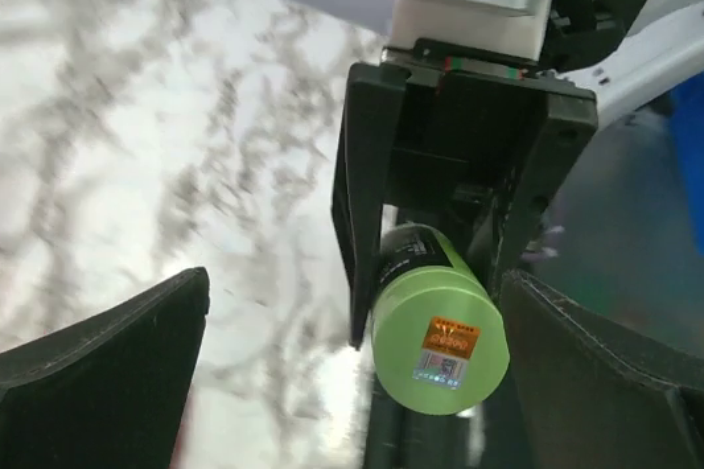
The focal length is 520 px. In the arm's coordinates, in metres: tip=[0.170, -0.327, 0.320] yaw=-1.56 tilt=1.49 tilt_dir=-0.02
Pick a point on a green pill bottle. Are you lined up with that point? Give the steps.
Green pill bottle: pixel (440, 348)
Where the gripper would land if it went straight down: (241, 460)
Offset right in the image ≈ 0.041 m
Offset up in the image ≈ -0.003 m
Image right, in the arm's axes = (cos(yaw), sin(yaw)) = (cos(-1.56), sin(-1.56)) = (0.011, -1.000)
Image up, in the arm's axes = (-sin(yaw), cos(yaw)) = (1.000, 0.011)
Move = offset right * image right + offset up * image up = 0.041 * (0.011, -1.000) + (-0.003) * (1.000, 0.011) = (-0.003, -0.041) m
Goal = tip + move = (0.170, -0.327) + (-0.003, -0.041) = (0.167, -0.368) m
Distance to move = sqrt((-0.003)^2 + (-0.041)^2) = 0.041 m
Lined up (within 0.02 m)? 0.041 >= 0.02, so no
